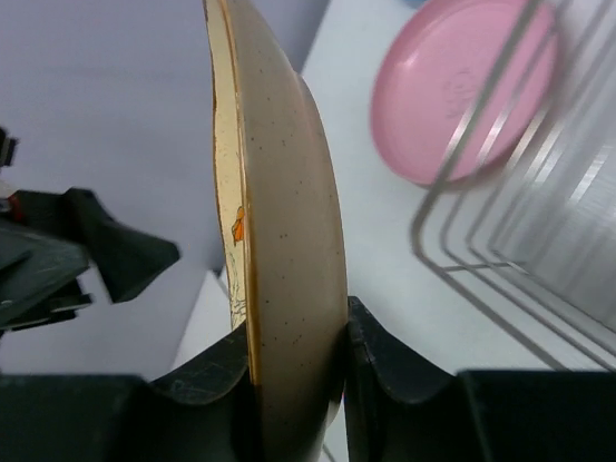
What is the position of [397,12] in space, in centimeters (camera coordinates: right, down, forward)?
(10.5, -25.8, 52.0)

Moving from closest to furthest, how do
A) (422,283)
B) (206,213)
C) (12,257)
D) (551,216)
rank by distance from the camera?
(12,257), (551,216), (422,283), (206,213)

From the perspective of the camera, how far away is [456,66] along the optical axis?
43.9cm

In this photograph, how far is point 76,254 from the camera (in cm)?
24.8

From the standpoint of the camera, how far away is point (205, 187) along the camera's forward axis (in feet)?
2.354

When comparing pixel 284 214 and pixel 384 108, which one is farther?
pixel 384 108

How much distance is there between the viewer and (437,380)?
7.4cm

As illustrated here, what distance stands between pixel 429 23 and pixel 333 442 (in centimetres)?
47.1

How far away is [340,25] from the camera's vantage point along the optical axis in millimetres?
604

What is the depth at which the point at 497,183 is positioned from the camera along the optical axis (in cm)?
38.9

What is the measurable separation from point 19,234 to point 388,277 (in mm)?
339

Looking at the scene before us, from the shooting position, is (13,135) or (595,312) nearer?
(595,312)

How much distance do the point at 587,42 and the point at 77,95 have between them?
56.3 cm

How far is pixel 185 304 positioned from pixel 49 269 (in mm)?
577

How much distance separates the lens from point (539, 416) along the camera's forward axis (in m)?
0.031

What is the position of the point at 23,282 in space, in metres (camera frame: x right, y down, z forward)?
(-0.163, 0.029, 0.250)

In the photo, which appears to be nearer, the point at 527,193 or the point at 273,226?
the point at 273,226

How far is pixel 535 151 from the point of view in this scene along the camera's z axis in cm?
36.5

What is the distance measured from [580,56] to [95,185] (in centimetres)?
59.8

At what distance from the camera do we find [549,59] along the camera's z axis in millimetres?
362

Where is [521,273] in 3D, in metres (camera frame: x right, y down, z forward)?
(0.177, 0.035, 0.360)

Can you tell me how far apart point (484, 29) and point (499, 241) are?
0.205m

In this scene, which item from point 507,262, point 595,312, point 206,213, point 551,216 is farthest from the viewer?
point 206,213
